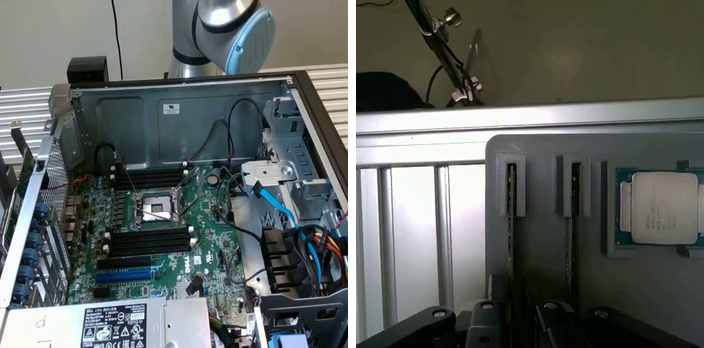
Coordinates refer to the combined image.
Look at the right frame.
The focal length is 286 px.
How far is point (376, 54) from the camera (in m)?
1.085
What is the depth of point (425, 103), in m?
1.032
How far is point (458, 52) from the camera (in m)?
1.063
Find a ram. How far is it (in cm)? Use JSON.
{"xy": [511, 218], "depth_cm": 16.3}
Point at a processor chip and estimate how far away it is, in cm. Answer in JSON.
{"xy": [659, 209], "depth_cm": 16.4}
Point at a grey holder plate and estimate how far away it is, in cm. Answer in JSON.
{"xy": [550, 240], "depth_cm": 17.8}
